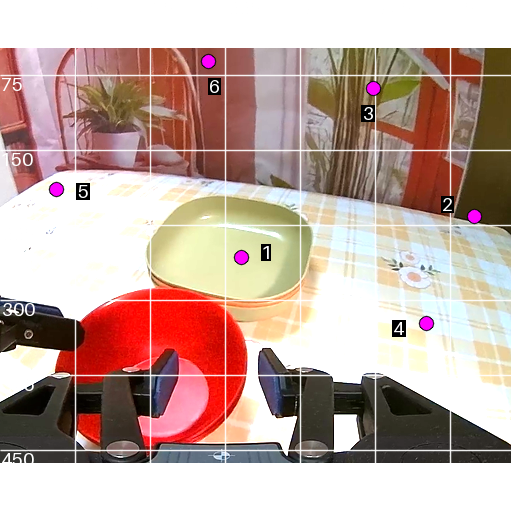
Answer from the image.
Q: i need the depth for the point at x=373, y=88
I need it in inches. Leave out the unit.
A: 17.9
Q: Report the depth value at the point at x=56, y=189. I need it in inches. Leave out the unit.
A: 21.0
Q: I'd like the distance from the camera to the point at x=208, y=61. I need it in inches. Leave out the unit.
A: 20.1
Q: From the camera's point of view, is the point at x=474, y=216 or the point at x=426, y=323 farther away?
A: point at x=474, y=216
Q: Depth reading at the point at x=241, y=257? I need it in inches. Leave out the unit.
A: 12.9
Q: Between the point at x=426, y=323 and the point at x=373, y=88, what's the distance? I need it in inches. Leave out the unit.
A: 15.2
